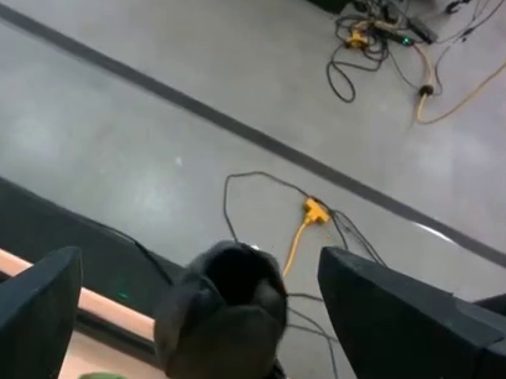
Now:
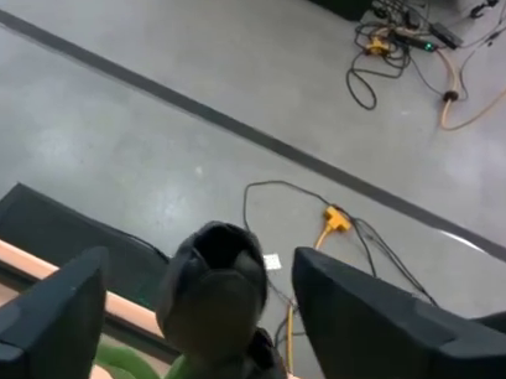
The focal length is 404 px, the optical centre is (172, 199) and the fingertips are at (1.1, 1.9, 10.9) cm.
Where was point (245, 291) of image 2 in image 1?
[267, 328]
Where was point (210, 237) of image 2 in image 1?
[224, 261]
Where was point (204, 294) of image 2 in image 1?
[218, 331]
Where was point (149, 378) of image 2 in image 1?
out of view
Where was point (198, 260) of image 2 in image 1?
[210, 291]
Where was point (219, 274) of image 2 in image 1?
[237, 310]
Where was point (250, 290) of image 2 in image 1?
[272, 325]
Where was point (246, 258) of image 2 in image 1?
[267, 288]
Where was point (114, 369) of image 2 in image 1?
out of view
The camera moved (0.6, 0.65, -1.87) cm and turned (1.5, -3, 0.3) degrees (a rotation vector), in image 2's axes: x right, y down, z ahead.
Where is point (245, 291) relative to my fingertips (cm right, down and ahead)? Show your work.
In image 1: (267, 328)
Lens distortion: small
With the camera's turn undone = (267, 328) rotated by (-1.5, 3, -0.3) degrees = (291, 341)
Shift in y = 341 - 291 = 50 px
Pixels from centre = 341 - 199 = 142 px
Depth = (focal length × move down - pixels from centre × move ahead) / shift = (404 × 0.65 - 142 × (-1.87)) / 50 = (262.6 - (-265.54)) / 50 = 528.14 / 50 = 10.6 cm
Right of the camera = (x - centre x) × depth / focal length = (245 - 172) × 10.6 / 404 = 1.9 cm
Down from the camera = (y - centre y) × depth / focal length = (291 - 199) × 10.6 / 404 = 2.4 cm
From the fingertips = (right, down, depth) - fingertips = (1.9, 2.4, 10.6) - (1.1, 1.9, 10.9) = (0.8, 0.5, -0.3) cm
If I closed now, would that point be between the fingertips? yes
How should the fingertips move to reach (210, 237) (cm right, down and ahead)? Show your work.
In image 1: (224, 261)
Lens distortion: small
With the camera's turn undone = (224, 261) rotated by (-1.5, 3, -0.3) degrees = (246, 272)
Shift in x = 246 - 210 = 36 px
Pixels from centre = 246 - 172 = 74 px
Depth = (focal length × move right - pixels from centre × move ahead) / shift = (404 × 0.6 - 74 × (-1.87)) / 36 = (242.4 - (-138.38)) / 36 = 380.78 / 36 = 10.6 cm
Right of the camera = (x - centre x) × depth / focal length = (210 - 172) × 10.6 / 404 = 1.0 cm
Down from the camera = (y - centre y) × depth / focal length = (237 - 199) × 10.6 / 404 = 1.0 cm
From the fingertips = (right, down, depth) - fingertips = (1.0, 1.0, 10.6) - (1.1, 1.9, 10.9) = (-0.1, -0.9, -0.3) cm
If I closed now, would that point be between the fingertips? yes
